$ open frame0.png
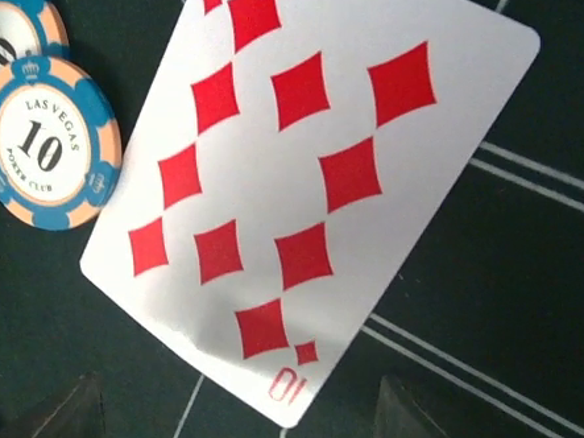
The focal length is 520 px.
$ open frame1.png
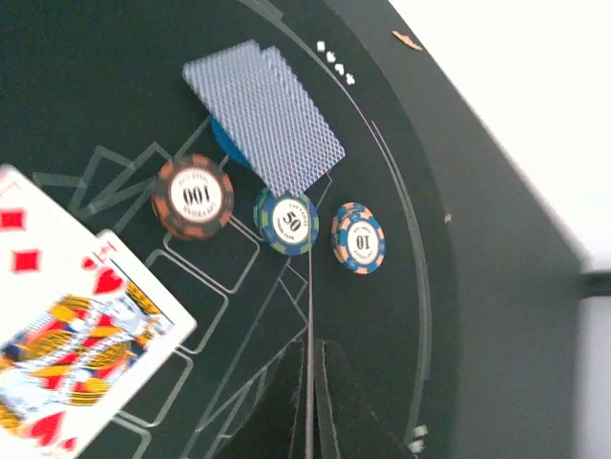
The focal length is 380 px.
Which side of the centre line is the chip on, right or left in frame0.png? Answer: Left.
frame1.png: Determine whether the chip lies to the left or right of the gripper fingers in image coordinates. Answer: Left.
